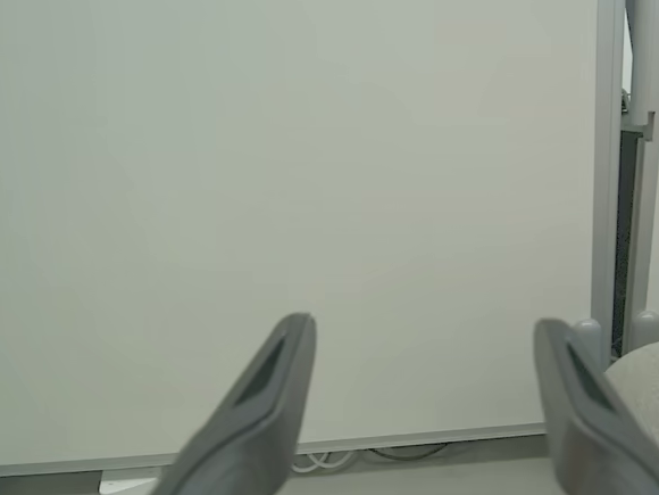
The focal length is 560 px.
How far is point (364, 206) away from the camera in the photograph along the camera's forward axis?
0.685 m

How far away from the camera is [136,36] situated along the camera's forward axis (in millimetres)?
669

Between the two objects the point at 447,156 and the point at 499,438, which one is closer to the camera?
the point at 447,156

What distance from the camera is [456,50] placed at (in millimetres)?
615

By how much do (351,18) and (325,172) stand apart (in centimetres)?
16.8

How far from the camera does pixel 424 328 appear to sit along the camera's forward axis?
72.5 cm

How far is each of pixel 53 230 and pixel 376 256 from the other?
40.1cm

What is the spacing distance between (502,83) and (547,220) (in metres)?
0.169

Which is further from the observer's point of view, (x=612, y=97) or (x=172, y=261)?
(x=172, y=261)

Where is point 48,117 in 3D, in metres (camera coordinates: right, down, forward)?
(-0.318, -0.146, 0.715)

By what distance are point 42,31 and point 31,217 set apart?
22.0cm

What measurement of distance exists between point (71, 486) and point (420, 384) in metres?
0.613

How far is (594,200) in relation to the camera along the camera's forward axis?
638mm

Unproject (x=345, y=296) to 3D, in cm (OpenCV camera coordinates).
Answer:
(2.2, 6.3, 72.7)

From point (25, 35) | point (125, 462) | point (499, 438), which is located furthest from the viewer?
point (125, 462)

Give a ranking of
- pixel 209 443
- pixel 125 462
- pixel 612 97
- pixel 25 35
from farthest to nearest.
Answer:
pixel 125 462 > pixel 25 35 > pixel 612 97 > pixel 209 443

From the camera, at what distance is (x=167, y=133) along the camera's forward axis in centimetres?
69.7

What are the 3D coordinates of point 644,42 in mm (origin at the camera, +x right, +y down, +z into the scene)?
(345, -229, 581)

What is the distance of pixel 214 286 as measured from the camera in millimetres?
750

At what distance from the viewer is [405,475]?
815mm

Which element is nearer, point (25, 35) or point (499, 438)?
point (25, 35)

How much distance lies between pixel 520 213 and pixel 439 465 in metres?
0.419

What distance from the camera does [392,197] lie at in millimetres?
676
